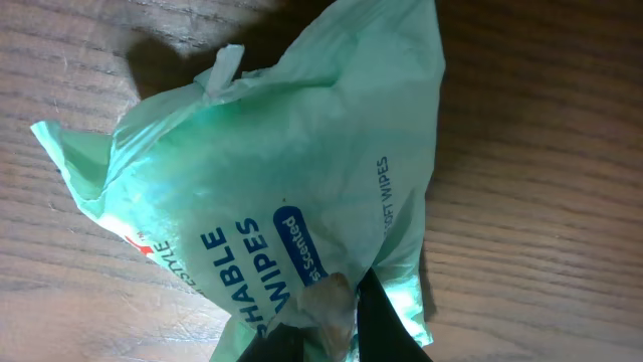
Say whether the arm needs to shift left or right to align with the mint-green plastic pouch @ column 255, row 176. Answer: left
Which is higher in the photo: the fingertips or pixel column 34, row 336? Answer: the fingertips
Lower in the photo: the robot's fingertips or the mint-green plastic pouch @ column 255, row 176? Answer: the robot's fingertips
